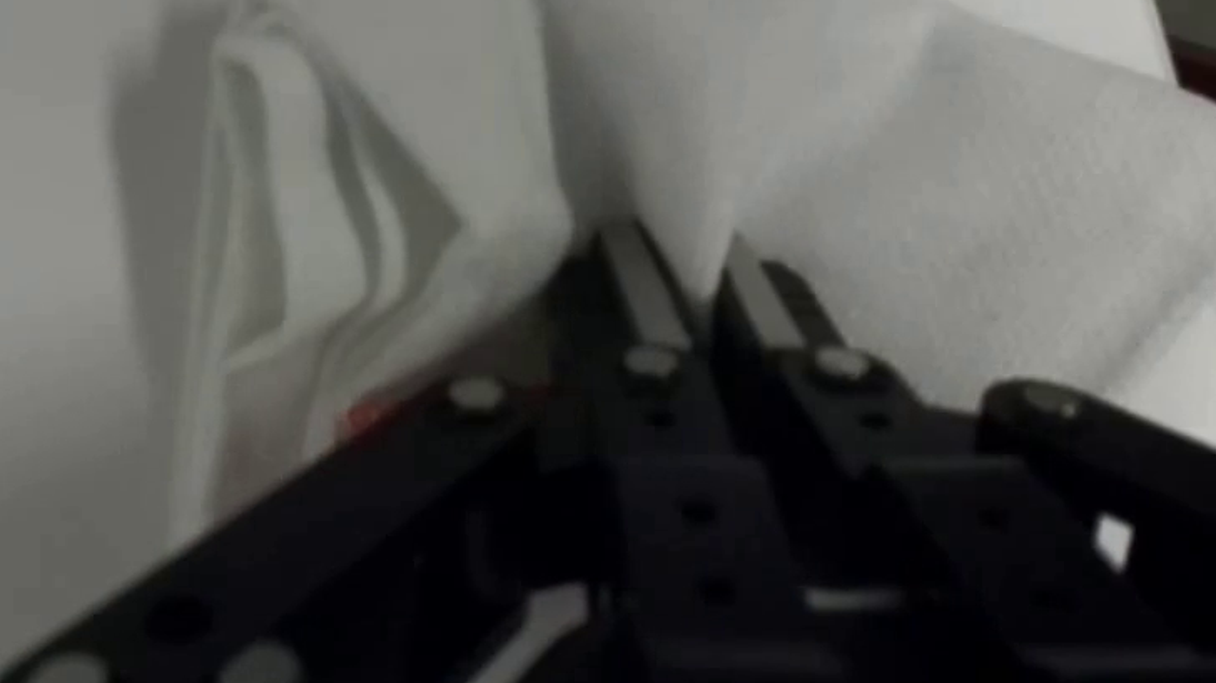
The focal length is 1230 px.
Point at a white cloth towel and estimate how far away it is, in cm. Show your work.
Location: (496, 84)
Endpoints: (198, 246), (1180, 90)
Apparent size = sqrt((1180 - 198)^2 + (246 - 90)^2) = 994 px
Physical size: about 13.2 cm
Distance from the camera = focal length * physical size / apparent size = 1230 * 13.2 / 994 = 16.3 cm
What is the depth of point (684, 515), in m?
0.097
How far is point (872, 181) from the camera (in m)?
0.164
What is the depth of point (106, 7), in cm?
15.4
